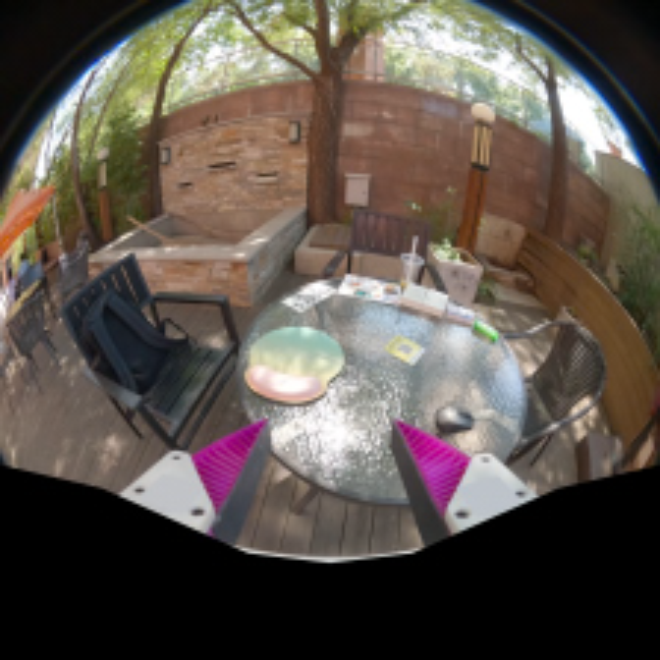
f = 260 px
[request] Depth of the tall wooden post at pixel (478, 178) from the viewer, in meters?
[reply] Maybe 1.80 m.
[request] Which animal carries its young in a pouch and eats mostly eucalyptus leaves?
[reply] The koala
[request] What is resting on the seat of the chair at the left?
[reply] A dark backpack
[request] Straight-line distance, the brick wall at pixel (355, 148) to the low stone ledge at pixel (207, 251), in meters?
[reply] My estimate is 2.43 m.
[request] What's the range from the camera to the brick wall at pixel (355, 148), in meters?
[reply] About 2.84 m from the camera.
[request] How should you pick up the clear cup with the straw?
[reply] Gently, keeping it upright
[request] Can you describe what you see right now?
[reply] I see a shaded outdoor patio with a round glass table holding a few small items, surrounded by chairs, stone and brick walls, and trees, with my two magenta-lined gripper fingers in front.
